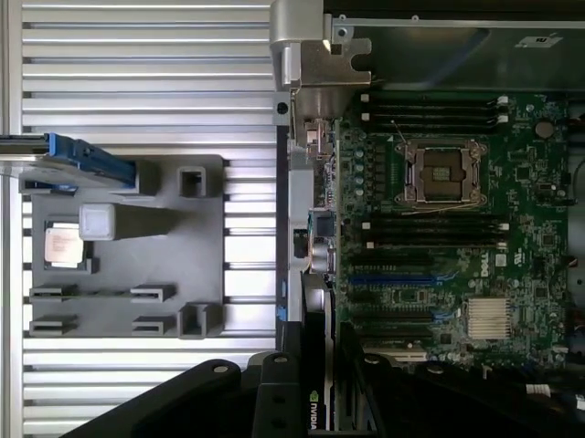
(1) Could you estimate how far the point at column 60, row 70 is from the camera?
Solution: Roughly 16.3 in from the viewpoint.
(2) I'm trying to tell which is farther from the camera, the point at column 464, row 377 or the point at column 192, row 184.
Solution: The point at column 192, row 184 is the farther one.
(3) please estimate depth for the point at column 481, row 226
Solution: It's 15.4 in away.
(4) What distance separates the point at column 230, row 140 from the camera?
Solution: It's roughly 16.3 in from the lens.
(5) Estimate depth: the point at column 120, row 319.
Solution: That's 16.1 in.
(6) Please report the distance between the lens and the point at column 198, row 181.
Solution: The depth is 15.6 in.
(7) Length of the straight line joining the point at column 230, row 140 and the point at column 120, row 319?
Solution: Around 9.5 in.
